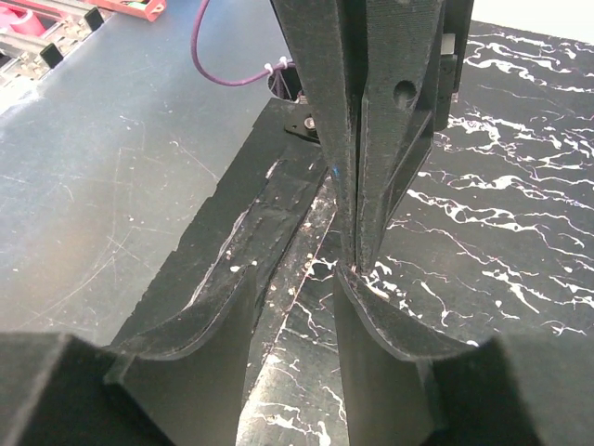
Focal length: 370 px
**Question:** Can you tell me which is farther away, point (x=285, y=315) or point (x=478, y=171)?
**Answer:** Looking at point (x=285, y=315) and point (x=478, y=171), the one further back is point (x=478, y=171).

**Question:** How far is point (x=152, y=150) located from point (x=188, y=185) (metres)?
**Answer:** As the crow flies, point (x=152, y=150) to point (x=188, y=185) is 0.087 m.

**Question:** How far is point (x=355, y=298) from where the picture was taken (metres)?
**Answer:** Point (x=355, y=298) sits 0.106 m from the camera.

**Question:** Checking: how far is point (x=188, y=185) from my camera right now (metres)?
**Answer:** Seen from the camera, point (x=188, y=185) lies at a depth of 0.468 m.

**Question:** Depth check: is point (x=152, y=150) in front of point (x=296, y=268) from the camera's point of view? Write 1 for yes and 0 for no.
**Answer:** 0

**Question:** Depth estimate for point (x=431, y=215), please. I need it in metres.
**Answer:** From the lens, point (x=431, y=215) is about 0.428 m away.

